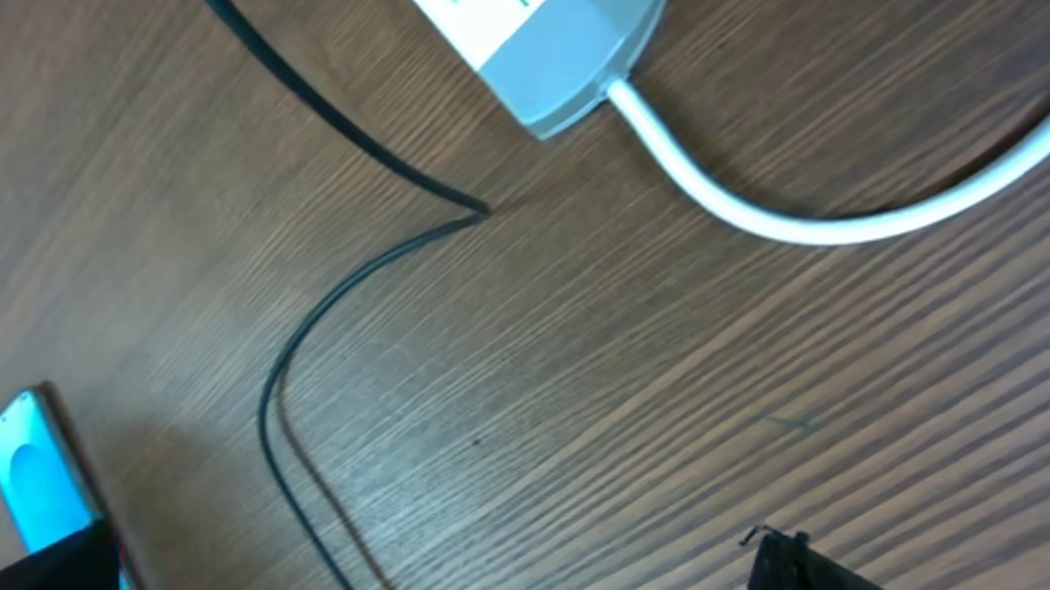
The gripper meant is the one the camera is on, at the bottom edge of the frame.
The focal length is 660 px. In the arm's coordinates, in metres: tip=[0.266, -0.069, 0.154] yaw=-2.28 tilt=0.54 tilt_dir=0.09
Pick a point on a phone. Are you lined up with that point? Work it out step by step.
Phone: at (41, 477)
Going straight down, the gripper lands at: (613, 393)
Error right in the image ≈ -0.325 m
Error up in the image ≈ -0.072 m
Image right, in the arm's axes = (cos(yaw), sin(yaw)) = (cos(-2.28), sin(-2.28)) = (-0.651, -0.759)
Image up, in the arm's axes = (-sin(yaw), cos(yaw)) = (0.759, -0.651)
Move = error right * image right + error up * image up = -0.325 * (-0.651, -0.759) + (-0.072) * (0.759, -0.651) = (0.157, 0.294) m
New position = tip + move = (0.266, -0.069) + (0.157, 0.294) = (0.423, 0.225) m
Distance to move = sqrt(0.157^2 + 0.294^2) = 0.333 m
Lined up (within 0.02 m)? 0.333 >= 0.02, so no
